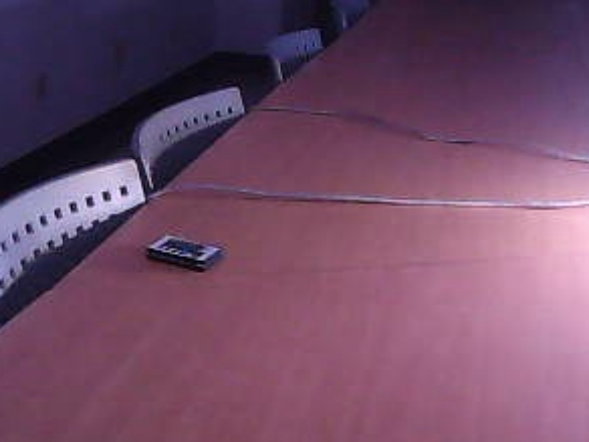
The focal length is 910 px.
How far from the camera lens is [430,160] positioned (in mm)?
1637

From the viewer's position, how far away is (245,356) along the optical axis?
0.928 metres

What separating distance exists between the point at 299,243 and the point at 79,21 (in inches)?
130.93

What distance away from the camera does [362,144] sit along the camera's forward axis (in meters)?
1.725

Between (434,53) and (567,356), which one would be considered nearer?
(567,356)

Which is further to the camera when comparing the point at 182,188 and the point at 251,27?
the point at 251,27

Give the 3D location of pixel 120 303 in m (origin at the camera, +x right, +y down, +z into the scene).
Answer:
(-0.200, 0.094, 1.039)

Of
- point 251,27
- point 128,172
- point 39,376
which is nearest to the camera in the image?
point 39,376

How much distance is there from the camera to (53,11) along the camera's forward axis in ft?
13.238

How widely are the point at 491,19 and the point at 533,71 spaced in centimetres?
87.9

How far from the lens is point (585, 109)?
202.3 centimetres

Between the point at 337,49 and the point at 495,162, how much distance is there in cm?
109.1

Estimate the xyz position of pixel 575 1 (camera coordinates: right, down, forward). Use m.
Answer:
(1.074, -0.833, 3.686)

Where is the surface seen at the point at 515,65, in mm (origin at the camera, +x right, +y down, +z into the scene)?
(571, -398, 2469)

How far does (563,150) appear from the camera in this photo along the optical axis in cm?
172.3

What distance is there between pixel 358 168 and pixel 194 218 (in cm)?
36.6

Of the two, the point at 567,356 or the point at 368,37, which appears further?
the point at 368,37

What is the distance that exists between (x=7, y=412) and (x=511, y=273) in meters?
0.647

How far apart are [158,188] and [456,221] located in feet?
1.719

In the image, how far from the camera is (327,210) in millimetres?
1366

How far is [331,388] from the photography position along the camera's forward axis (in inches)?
34.32

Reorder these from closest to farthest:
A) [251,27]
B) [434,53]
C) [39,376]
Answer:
[39,376] → [434,53] → [251,27]

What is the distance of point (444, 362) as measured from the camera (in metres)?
0.931
